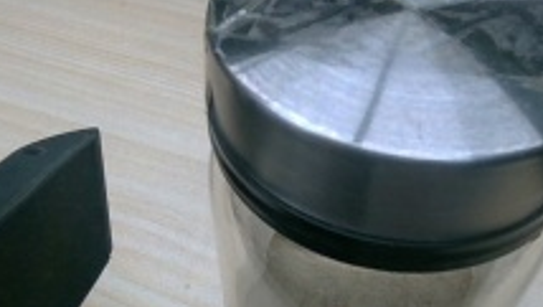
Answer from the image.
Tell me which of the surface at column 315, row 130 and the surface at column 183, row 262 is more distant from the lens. surface at column 183, row 262
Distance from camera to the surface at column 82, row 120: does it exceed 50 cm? no
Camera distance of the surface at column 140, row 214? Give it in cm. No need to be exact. 19
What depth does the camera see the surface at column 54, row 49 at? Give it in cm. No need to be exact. 26
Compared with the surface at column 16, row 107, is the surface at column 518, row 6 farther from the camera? no
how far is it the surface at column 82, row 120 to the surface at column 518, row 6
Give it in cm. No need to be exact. 19
